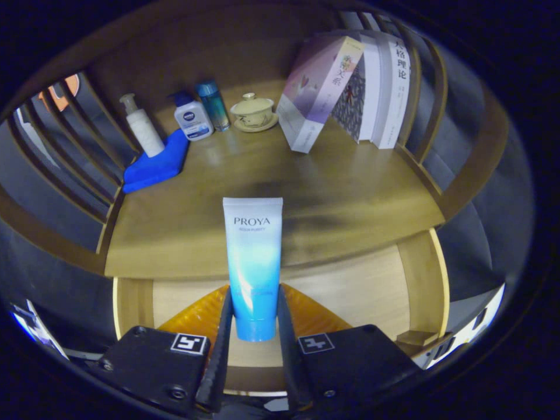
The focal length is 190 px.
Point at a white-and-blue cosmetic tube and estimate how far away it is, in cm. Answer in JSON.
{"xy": [253, 256], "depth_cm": 12.1}
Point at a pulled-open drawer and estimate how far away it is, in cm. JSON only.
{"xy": [363, 286], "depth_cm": 25.0}
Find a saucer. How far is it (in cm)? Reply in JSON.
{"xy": [257, 129], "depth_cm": 32.4}
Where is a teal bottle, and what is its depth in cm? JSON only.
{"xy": [213, 104], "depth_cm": 31.1}
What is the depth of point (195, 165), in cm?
31.7
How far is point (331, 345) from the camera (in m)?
0.054
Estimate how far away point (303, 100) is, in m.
0.217
